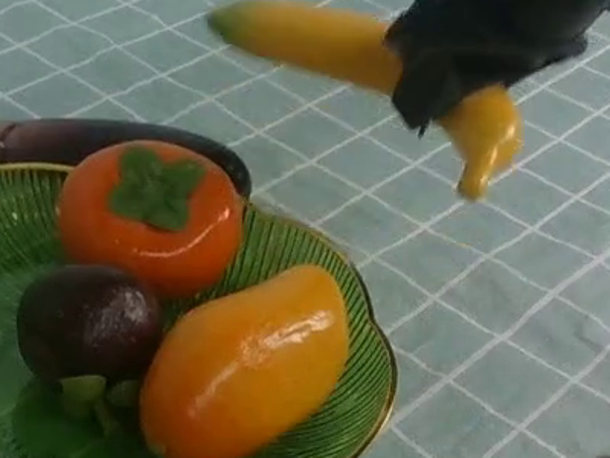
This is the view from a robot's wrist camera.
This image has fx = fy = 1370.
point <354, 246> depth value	73.6 cm
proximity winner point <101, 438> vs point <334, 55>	point <101, 438>
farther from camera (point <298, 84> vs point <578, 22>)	point <298, 84>
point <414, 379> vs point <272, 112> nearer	point <414, 379>
